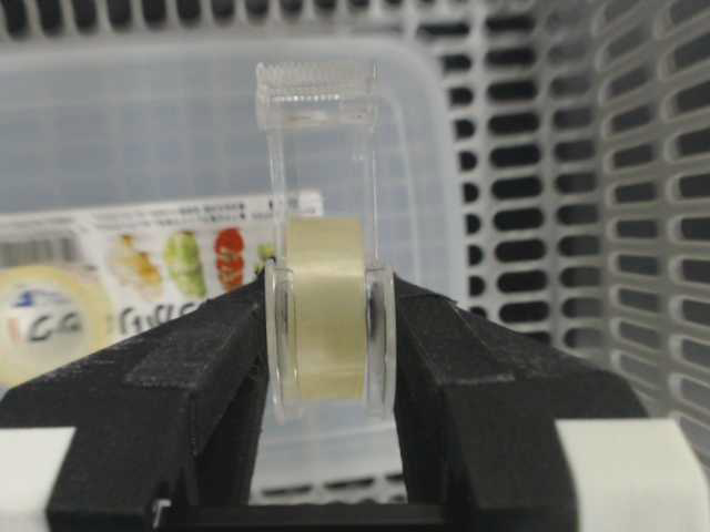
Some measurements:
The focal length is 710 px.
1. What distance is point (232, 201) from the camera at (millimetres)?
239 mm
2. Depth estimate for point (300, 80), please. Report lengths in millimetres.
144 mm
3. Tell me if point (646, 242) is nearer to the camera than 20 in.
Yes
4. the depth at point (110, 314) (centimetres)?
23.7 cm
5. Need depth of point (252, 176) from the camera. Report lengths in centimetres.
23.9 cm
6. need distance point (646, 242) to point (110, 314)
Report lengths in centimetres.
20.8 cm
